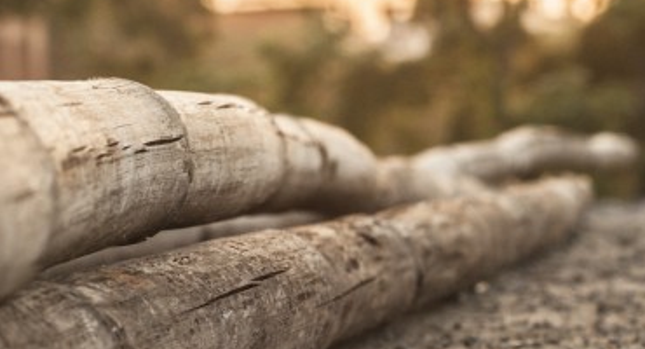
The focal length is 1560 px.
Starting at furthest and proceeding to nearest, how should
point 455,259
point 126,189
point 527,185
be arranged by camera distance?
point 527,185
point 455,259
point 126,189

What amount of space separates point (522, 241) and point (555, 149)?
20.9 ft

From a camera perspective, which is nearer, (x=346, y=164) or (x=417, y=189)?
(x=346, y=164)

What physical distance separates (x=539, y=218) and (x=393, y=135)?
16.8 metres

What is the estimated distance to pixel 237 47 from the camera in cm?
3485

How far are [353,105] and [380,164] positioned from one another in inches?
701

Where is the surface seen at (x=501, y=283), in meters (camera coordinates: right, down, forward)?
(0.74, 0.46, 6.57)

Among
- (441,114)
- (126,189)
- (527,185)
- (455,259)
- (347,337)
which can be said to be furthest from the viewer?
(441,114)

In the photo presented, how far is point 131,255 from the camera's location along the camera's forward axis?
4.09 meters

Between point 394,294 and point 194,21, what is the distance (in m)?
22.5

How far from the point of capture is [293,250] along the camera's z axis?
14.0 ft

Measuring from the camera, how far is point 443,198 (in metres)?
6.58

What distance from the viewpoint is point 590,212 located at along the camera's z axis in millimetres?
12178

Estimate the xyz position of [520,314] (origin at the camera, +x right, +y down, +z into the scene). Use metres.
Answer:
(0.69, 0.49, 5.52)

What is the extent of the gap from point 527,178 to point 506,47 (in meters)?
9.81

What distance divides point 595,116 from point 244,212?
57.6 feet

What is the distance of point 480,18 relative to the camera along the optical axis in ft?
79.1

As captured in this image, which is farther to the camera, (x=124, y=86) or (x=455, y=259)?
(x=455, y=259)

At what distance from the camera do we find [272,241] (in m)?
4.25

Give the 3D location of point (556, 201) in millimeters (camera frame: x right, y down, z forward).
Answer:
(1262, 149, 8536)

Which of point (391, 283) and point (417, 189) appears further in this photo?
point (417, 189)

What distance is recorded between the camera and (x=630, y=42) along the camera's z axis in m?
23.7

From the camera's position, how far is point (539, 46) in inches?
984
